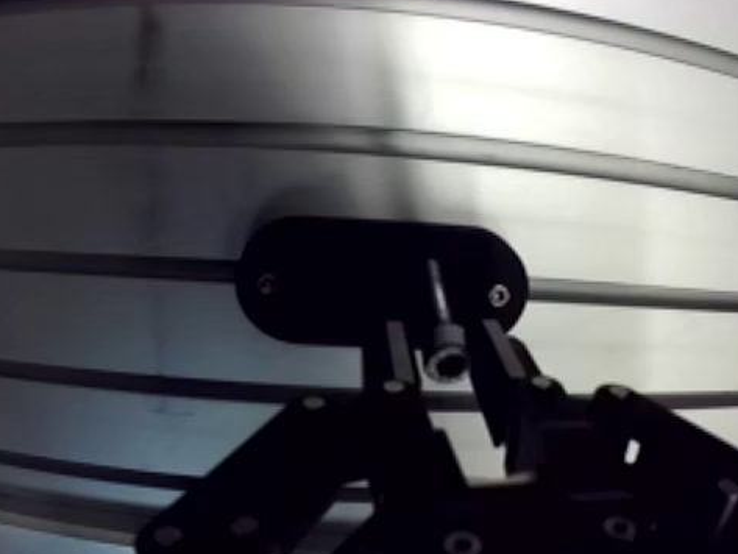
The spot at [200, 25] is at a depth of 183 millimetres.
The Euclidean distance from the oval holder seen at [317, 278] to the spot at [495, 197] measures 70 millimetres.
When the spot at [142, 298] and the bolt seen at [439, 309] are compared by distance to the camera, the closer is the bolt seen at [439, 309].
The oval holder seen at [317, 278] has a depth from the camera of 204 millimetres.
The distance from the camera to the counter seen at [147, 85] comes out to 188 millimetres.
